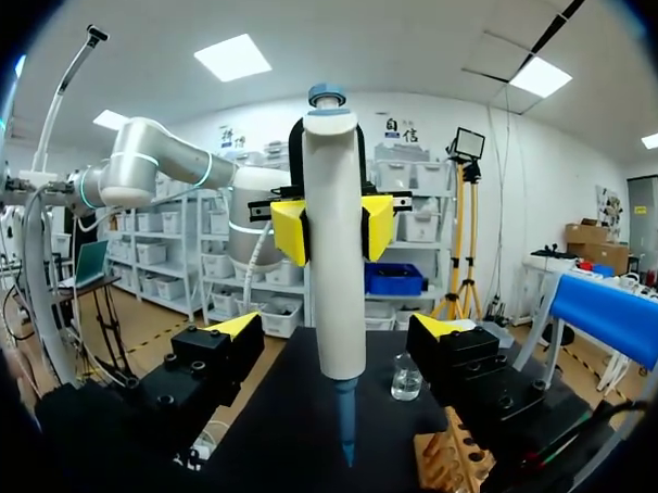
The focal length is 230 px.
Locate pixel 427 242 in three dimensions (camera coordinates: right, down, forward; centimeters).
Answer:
(76.7, -2.5, 168.0)

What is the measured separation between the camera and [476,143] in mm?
1358

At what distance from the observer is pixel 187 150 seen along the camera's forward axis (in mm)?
439

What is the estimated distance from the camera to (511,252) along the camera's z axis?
81.08 inches

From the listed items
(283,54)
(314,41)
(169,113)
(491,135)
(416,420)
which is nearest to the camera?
(416,420)

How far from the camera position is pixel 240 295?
2216 millimetres

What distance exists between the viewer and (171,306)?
2231mm

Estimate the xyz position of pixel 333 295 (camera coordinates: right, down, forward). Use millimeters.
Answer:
(2, 21, 95)

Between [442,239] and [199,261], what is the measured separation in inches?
96.08

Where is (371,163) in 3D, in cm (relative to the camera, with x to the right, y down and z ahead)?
(33.9, -66.0, 172.0)

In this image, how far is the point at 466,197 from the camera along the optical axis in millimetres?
2065

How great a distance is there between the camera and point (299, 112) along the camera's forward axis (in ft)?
7.580

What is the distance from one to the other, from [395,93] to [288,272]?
2.247 m

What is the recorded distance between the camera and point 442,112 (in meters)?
2.047

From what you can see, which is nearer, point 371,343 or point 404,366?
point 404,366

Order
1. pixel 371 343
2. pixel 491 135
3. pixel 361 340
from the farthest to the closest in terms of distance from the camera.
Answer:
pixel 491 135 → pixel 371 343 → pixel 361 340

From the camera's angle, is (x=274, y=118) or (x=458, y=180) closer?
(x=458, y=180)

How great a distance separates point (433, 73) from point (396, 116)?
673 millimetres

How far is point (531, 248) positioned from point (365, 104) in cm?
265.9

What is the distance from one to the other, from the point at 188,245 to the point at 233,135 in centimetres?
150.0

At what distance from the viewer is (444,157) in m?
2.101

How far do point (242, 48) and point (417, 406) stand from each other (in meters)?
2.414

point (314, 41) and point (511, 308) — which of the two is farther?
point (511, 308)
